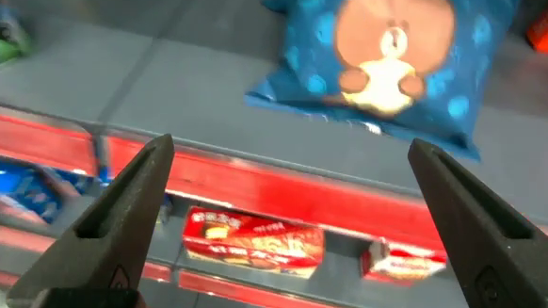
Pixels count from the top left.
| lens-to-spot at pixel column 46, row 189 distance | 58.2 centimetres. |
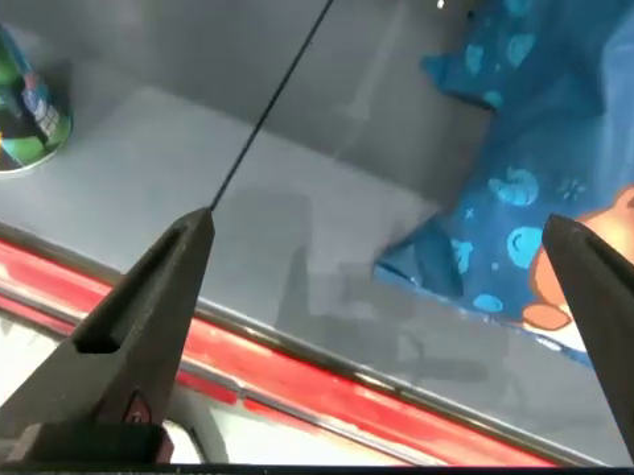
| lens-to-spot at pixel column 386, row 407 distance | 25.1 centimetres. |
